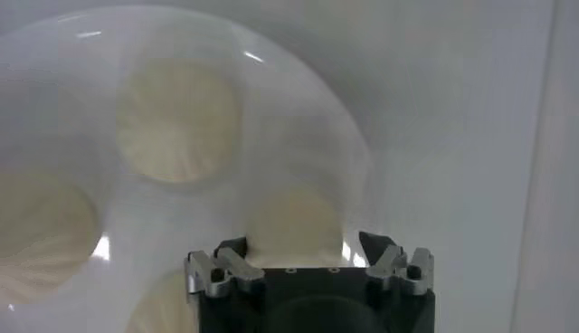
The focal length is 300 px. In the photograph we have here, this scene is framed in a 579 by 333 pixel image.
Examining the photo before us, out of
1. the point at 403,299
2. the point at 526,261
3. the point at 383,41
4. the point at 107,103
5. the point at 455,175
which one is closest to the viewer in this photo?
the point at 403,299

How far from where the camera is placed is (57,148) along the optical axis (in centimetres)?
18.7

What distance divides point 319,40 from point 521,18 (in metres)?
0.229

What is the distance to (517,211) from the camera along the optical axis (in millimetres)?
320

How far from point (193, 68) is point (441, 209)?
255 mm

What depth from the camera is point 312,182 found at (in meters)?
0.237

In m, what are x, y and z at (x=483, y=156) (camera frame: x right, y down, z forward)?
(0.195, -0.016, 0.301)

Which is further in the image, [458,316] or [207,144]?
[458,316]

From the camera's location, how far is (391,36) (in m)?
0.263

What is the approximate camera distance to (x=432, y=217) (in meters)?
0.287

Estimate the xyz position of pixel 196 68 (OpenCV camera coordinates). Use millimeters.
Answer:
(-65, -71, 204)

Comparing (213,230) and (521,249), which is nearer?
(213,230)

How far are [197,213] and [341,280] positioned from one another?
0.388ft

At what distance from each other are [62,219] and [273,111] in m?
0.157

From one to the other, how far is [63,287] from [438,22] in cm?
36.9

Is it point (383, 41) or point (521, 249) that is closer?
point (383, 41)

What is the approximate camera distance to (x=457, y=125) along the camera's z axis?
0.949 feet

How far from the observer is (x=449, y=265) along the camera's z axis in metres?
0.297

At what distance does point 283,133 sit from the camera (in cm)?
22.8

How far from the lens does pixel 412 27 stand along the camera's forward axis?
26.9 centimetres

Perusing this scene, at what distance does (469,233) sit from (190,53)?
0.305 meters

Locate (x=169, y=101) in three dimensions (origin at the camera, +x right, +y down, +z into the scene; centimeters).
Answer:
(-8.4, -4.8, 20.5)

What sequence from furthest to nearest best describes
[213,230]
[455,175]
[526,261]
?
[526,261] > [455,175] > [213,230]
